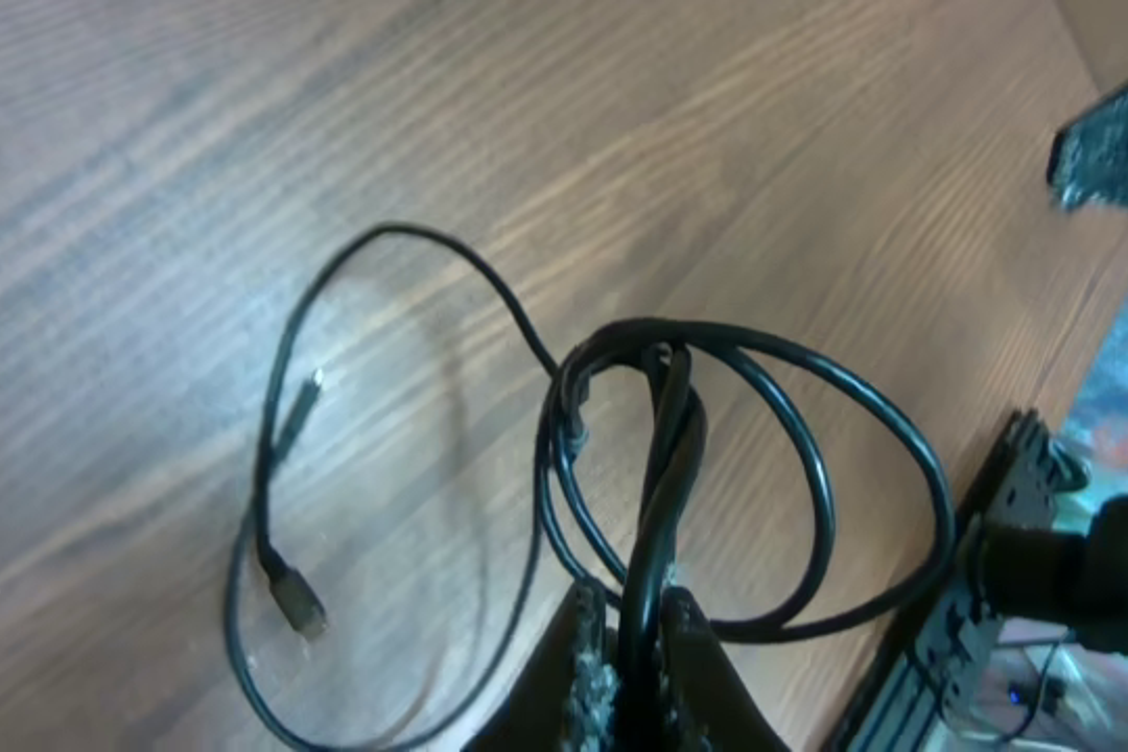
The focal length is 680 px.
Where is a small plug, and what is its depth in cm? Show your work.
Position in the image: (293, 594)
Edge pixels: (280, 576), (318, 633)
Apparent span = √((318 - 280)² + (633 - 576)²) = 69 px
True span ≈ 3.0 cm
Distance = focal length · true span / apparent span = 680 · 3.0 / 69 = 29.6 cm
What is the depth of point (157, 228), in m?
0.272
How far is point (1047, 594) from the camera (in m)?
0.414
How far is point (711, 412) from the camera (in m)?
0.410
